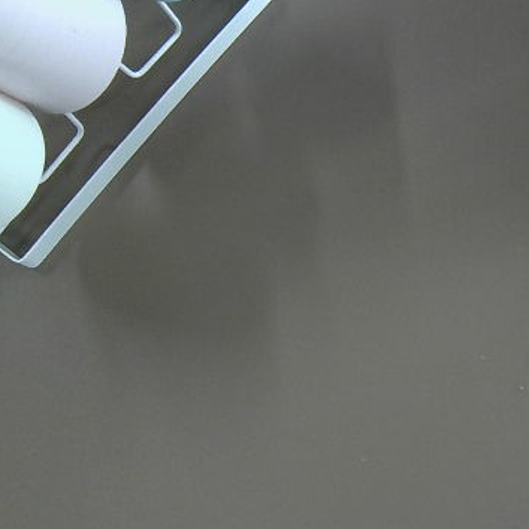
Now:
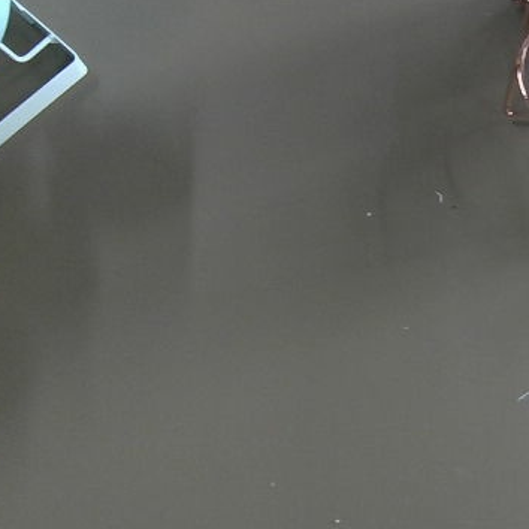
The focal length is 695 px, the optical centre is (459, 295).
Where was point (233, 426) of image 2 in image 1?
[471, 334]
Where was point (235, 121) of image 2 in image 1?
[428, 32]
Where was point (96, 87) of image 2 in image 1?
[284, 11]
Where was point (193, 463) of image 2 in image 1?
[436, 373]
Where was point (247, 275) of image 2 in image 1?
[462, 185]
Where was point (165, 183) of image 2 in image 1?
[367, 100]
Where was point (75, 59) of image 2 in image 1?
out of view
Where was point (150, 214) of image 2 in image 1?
[357, 132]
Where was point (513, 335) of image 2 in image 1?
out of view
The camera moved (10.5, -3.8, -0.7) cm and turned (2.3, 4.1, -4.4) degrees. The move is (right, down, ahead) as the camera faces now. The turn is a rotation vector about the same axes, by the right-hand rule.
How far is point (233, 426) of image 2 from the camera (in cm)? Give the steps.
Match in image 1: (471, 334)
Lens distortion: small
Corrected for the turn = (471, 334) rotated by (-2.3, -4.1, 4.4) degrees = (417, 361)
Disparity in x = 417 - 233 = 184 px
Pixels from centre = 417 - 459 = -42 px
Depth = (focal length * move right - pixels from centre * move ahead) / disparity = (695 * 10.5 - (-42) * (-0.7)) / 184 = (7297.5 - 29.4) / 184 = 7268.1 / 184 = 39.5 cm
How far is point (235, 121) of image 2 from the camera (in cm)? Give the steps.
Match in image 1: (428, 32)
Lens distortion: small
Corrected for the turn = (428, 32) rotated by (-2.3, -4.1, 4.4) degrees = (398, 59)
Disparity in x = 398 - 235 = 163 px
Pixels from centre = 398 - 459 = -61 px
Depth = (focal length * move right - pixels from centre * move ahead) / disparity = (695 * 10.5 - (-61) * (-0.7)) / 163 = (7297.5 - 42.7) / 163 = 7254.8 / 163 = 44.5 cm
